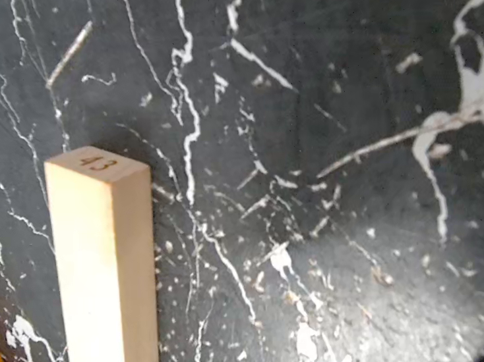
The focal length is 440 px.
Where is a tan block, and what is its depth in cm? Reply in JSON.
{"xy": [96, 181], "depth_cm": 11.1}
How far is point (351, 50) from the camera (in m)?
0.088
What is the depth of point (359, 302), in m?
0.103
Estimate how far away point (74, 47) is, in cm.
12.4
